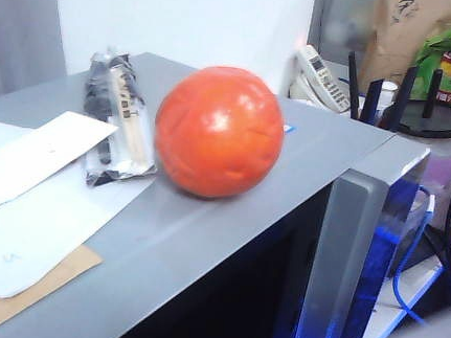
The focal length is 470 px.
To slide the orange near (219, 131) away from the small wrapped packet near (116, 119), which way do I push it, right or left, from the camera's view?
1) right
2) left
1) right
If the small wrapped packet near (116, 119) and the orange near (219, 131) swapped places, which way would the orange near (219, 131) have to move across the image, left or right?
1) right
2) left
2) left
